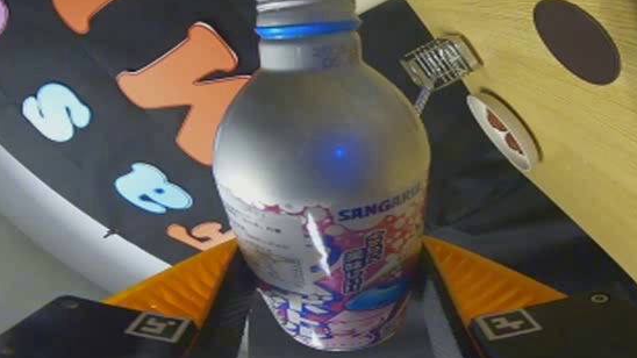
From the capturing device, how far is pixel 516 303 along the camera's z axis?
0.093 metres

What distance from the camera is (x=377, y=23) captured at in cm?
80.1

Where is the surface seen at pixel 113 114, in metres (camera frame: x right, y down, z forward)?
(-0.536, -0.171, 0.879)

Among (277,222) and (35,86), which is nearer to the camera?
(277,222)

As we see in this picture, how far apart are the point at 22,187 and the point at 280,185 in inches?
62.73

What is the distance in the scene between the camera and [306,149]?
0.288ft

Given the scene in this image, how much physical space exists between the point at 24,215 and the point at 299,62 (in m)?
1.767

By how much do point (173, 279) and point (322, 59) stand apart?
89 mm

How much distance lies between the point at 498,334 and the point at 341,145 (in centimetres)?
6.4

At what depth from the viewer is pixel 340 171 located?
0.089 meters

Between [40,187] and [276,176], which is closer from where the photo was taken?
[276,176]

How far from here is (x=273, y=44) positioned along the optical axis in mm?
89

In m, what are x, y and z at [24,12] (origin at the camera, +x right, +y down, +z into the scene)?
(-0.725, -0.415, 0.630)

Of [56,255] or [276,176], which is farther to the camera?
[56,255]

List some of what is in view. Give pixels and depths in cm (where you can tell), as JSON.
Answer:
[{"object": "round dish", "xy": [502, 130]}, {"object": "dark round coaster", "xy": [577, 40]}, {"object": "silver bottle", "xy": [322, 142], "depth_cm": 8.8}, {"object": "small wire basket", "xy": [438, 63]}]

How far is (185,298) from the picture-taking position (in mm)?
103

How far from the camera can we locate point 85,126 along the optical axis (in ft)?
2.923

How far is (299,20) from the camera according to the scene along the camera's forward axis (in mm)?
83
